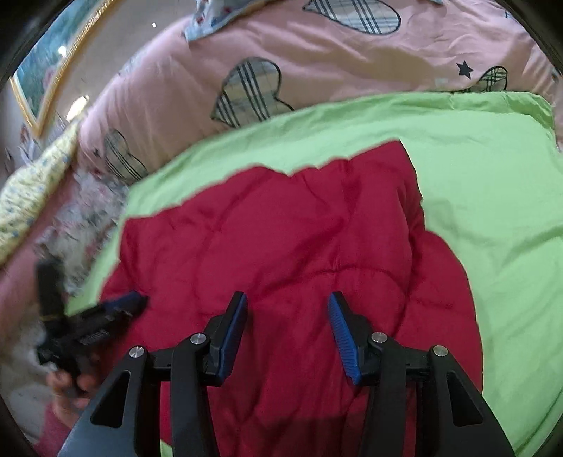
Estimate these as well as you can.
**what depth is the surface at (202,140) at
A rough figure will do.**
That's 0.48 meters.

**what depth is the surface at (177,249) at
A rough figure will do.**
That's 0.21 meters.

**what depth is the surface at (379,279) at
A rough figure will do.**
That's 0.11 meters.

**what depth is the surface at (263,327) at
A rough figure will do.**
That's 0.12 meters.

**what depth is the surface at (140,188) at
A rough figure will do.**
That's 0.55 meters.

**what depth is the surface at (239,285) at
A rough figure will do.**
That's 0.15 meters.

